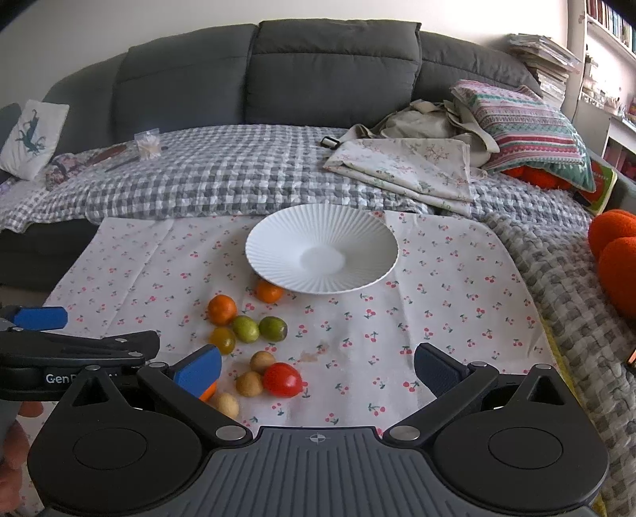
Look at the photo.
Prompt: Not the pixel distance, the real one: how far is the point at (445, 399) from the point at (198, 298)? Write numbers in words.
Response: three hundred seventy-three millimetres

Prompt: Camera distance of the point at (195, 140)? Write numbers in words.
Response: seven hundred seventy-six millimetres

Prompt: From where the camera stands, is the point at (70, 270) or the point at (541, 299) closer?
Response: the point at (541, 299)

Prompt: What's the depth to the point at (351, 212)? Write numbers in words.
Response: four hundred eighty-three millimetres

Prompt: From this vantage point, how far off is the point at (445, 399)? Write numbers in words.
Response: sixty-seven millimetres

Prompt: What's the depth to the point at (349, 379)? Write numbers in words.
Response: two hundred ninety-three millimetres

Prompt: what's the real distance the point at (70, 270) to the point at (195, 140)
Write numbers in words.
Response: five hundred forty-one millimetres

